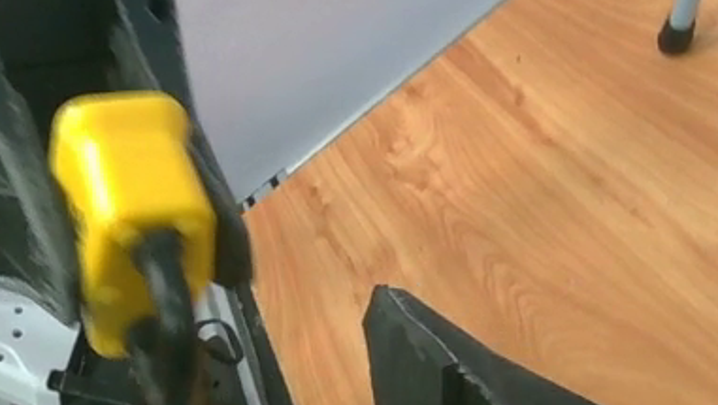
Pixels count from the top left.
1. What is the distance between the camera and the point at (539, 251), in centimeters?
54.2 cm
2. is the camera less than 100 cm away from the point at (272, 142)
yes
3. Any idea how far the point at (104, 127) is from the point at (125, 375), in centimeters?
35.4 cm
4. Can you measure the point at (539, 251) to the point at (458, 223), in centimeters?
7.0 cm
